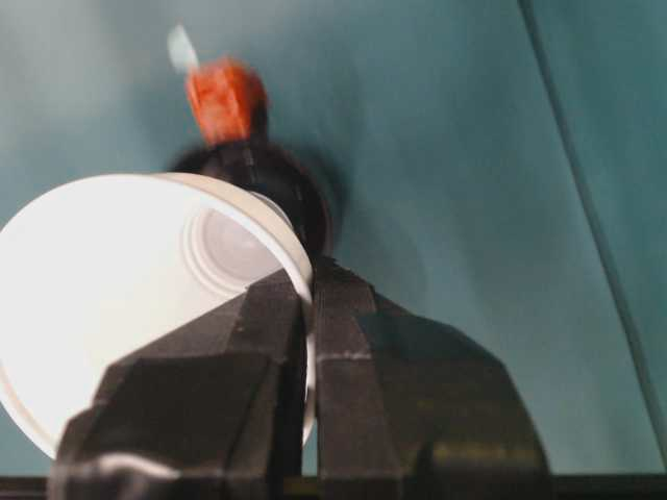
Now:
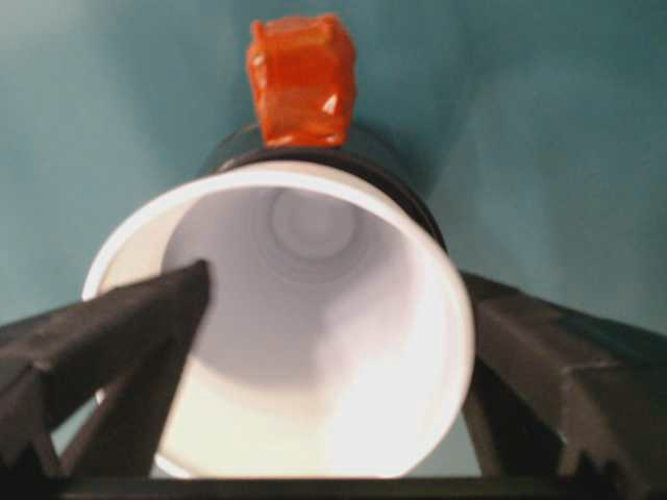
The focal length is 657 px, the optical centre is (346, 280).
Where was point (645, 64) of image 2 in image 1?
[487, 108]
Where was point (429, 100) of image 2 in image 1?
[347, 143]
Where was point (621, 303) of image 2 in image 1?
[503, 280]
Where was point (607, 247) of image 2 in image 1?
[485, 237]
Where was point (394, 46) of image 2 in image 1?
[320, 109]
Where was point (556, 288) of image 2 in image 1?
[453, 271]
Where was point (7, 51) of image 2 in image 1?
[71, 132]
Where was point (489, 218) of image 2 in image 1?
[397, 222]
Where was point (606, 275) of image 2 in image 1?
[488, 259]
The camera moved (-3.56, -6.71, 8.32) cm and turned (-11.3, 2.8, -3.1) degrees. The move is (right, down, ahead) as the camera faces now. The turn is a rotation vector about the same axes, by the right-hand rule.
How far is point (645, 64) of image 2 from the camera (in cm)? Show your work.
Same point in image 1: (487, 108)
Lens distortion: small
Without the rotation = (487, 108) rotated by (11.3, -2.8, 3.1) degrees = (476, -30)
Disparity in x = 476 - 645 = -169 px
Pixels from centre = 476 - 346 = 130 px
Depth = (focal length * move right - pixels from centre * move ahead) / disparity = (657 * (-3.56) - 130 * 8.32) / (-169) = (-2338.92 - 1081.6) / (-169) = -3420.52 / (-169) = 20.2 cm
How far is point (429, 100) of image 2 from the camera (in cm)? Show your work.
Same point in image 1: (347, 143)
Lens distortion: small
Without the rotation = (347, 143) rotated by (11.3, -2.8, 3.1) degrees = (325, -1)
Disparity in x = 325 - 429 = -104 px
Pixels from centre = 325 - 346 = -21 px
Depth = (focal length * move right - pixels from centre * move ahead) / disparity = (657 * (-3.56) - (-21) * 8.32) / (-104) = (-2338.92 - (-174.72)) / (-104) = -2164.2 / (-104) = 20.8 cm
